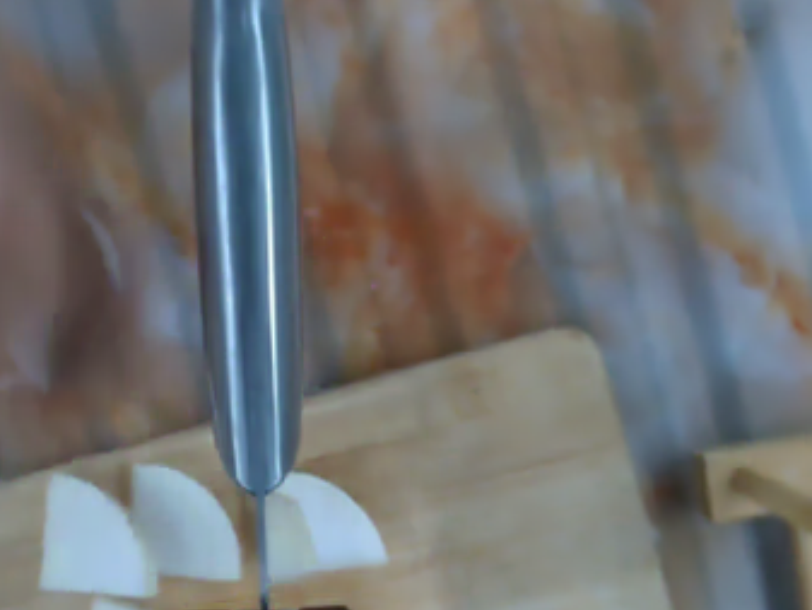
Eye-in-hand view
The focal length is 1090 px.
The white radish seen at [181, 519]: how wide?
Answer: 0.030 metres
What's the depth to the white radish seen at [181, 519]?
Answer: 0.340 metres
